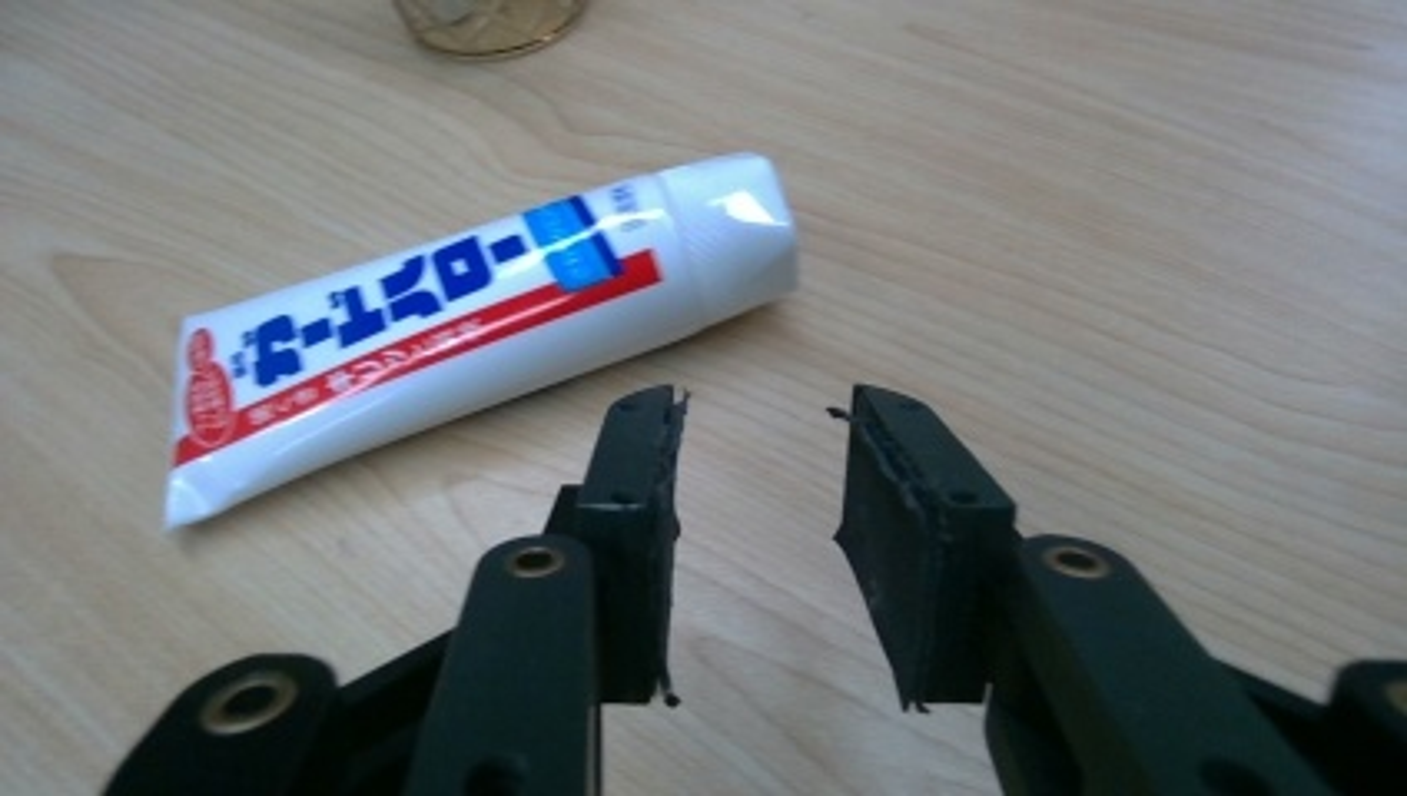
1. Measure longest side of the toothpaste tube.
147 millimetres
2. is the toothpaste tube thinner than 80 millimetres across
yes
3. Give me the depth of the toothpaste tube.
159 millimetres
